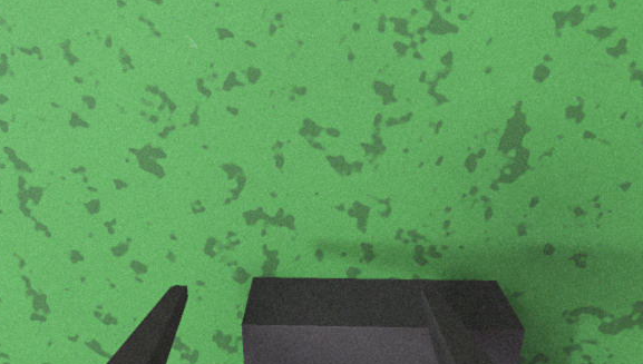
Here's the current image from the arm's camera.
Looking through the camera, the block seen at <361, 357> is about 17.1 centimetres away.
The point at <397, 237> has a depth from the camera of 18.9 centimetres.
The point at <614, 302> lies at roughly 19.8 centimetres from the camera.
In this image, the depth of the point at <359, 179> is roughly 18.1 centimetres.
